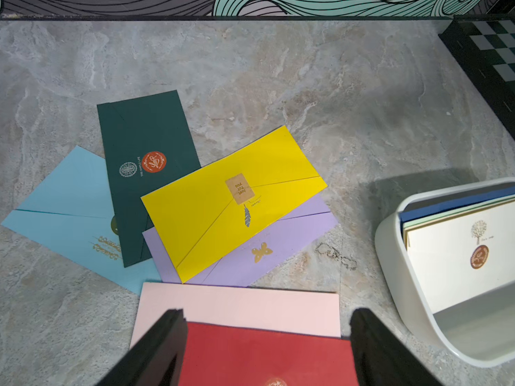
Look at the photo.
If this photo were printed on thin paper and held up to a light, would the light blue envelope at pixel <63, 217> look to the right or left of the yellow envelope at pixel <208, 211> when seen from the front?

left

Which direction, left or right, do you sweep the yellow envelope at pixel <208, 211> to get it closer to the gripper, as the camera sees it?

right

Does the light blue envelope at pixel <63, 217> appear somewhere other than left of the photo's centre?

no

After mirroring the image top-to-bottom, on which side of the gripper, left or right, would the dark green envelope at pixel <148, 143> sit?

left

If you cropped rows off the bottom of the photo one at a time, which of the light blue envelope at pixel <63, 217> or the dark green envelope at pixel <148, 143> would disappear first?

the light blue envelope

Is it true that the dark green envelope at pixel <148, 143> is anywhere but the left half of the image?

no

